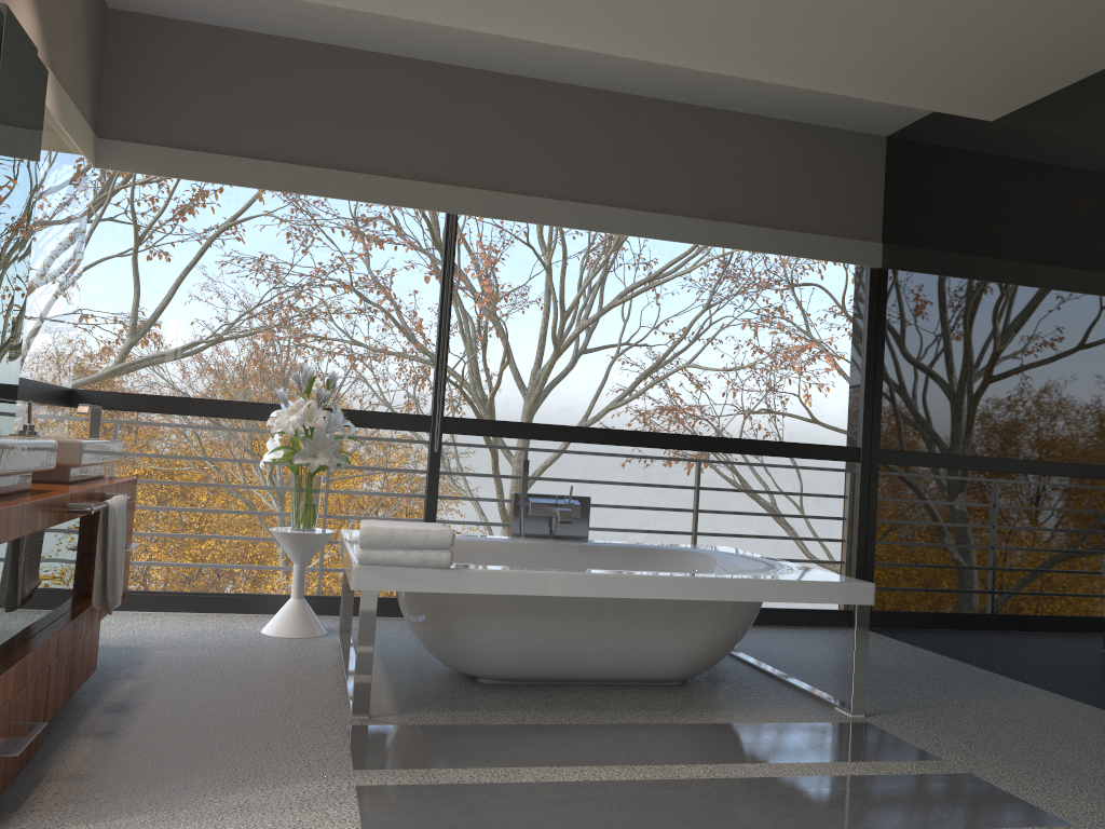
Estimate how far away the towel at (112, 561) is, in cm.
306.2
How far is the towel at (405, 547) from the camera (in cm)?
333.2
